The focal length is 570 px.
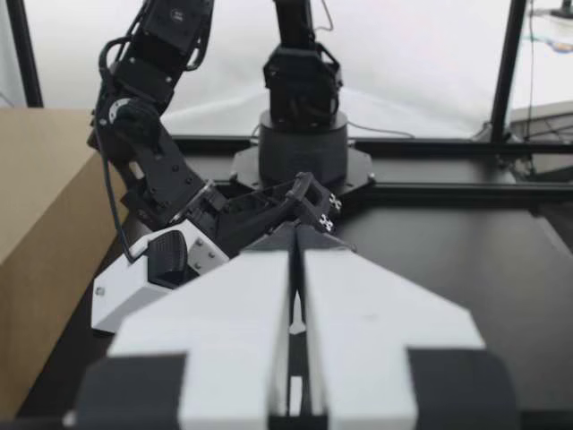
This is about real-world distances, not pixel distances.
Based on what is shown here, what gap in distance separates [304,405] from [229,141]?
53.0 centimetres

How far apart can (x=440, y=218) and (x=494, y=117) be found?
260mm

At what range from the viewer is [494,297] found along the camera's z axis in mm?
581

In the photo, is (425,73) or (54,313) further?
(425,73)

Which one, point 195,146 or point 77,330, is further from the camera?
point 195,146

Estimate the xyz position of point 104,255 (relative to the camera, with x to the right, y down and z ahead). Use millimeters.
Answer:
(-223, 49, 638)

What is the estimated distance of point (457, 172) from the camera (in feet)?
2.737

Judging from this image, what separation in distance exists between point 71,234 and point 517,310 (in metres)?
0.439

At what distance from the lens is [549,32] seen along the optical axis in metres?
1.574

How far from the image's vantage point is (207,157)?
0.878m

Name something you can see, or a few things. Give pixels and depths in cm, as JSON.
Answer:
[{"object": "box", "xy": [40, 224], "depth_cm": 47.9}]

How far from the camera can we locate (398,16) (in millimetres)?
915

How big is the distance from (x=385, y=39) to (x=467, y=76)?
0.148 m

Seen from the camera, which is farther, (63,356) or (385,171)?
(385,171)

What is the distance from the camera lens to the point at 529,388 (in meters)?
0.477

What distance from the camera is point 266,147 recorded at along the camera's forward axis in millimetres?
745

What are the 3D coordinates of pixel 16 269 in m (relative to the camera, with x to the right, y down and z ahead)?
(-0.220, 0.044, 0.437)

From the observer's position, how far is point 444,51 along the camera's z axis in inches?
36.38
